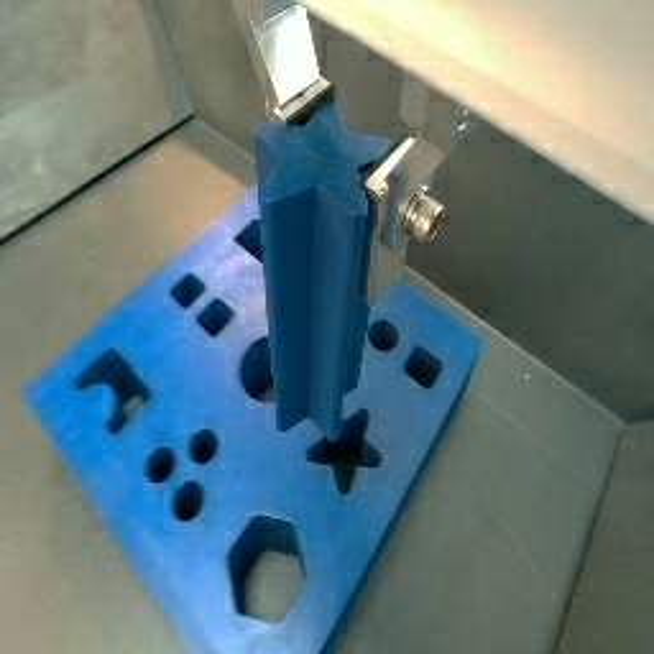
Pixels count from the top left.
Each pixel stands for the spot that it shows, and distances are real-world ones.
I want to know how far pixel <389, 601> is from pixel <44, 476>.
As the crow flies, pixel <389, 601> to pixel <44, 476> is 25.5 centimeters.
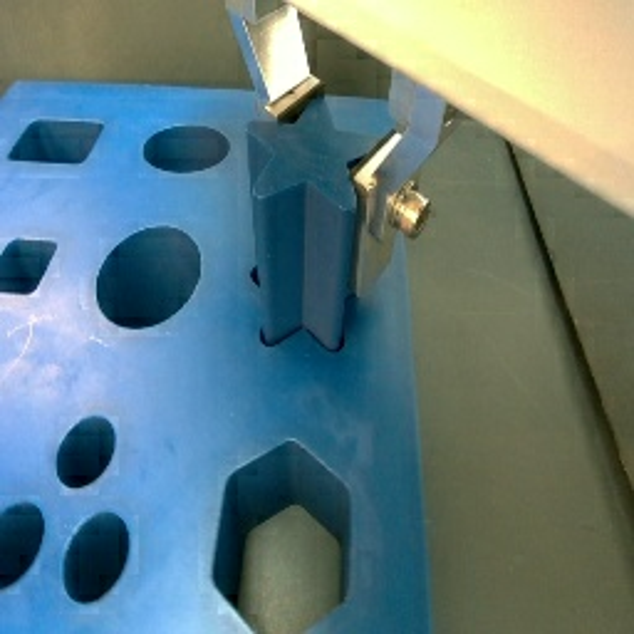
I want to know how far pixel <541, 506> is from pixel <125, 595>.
As the crow flies, pixel <541, 506> to pixel <125, 595> is 16.5 centimeters.
